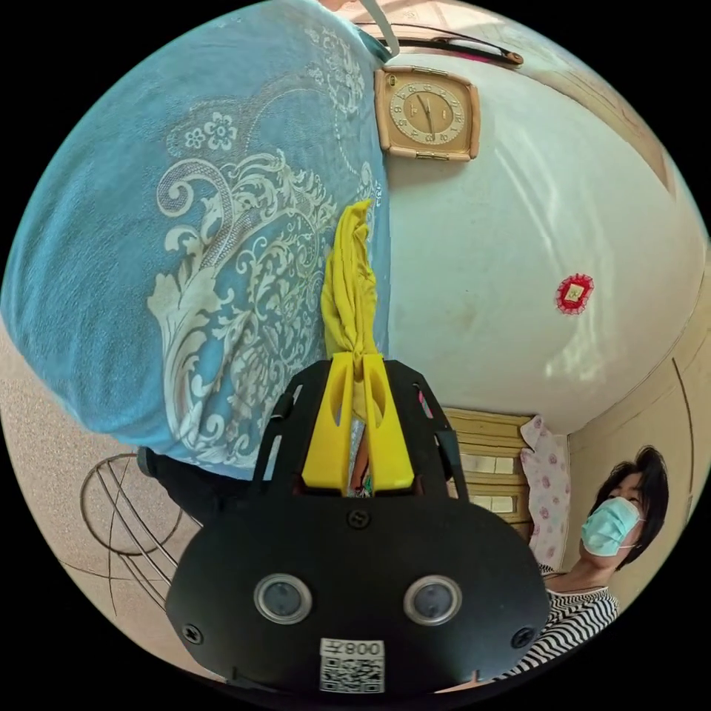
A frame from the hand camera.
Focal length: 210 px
How far does the camera sit from the surface at 515,433?
=> 199.8 cm
How far does the camera sit from the surface at 498,238?
=> 86.9 cm
How far does the camera sit from the surface at 445,349?
=> 168.4 cm
